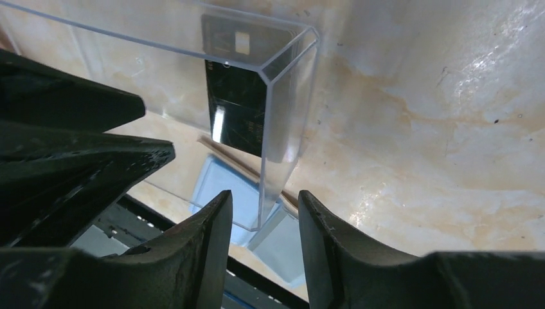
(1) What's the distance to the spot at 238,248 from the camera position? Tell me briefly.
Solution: The depth is 308 millimeters.
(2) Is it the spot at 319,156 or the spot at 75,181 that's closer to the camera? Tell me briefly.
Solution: It looks like the spot at 75,181 is nearer.
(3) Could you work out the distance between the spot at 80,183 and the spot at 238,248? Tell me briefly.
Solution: Around 216 millimeters, point to point.
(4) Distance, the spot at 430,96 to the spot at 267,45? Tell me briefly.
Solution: 88 millimeters or so.
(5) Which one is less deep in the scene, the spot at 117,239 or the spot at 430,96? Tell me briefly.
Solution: The spot at 430,96 sits closer.
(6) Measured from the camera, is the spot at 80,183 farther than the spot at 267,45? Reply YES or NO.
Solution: NO
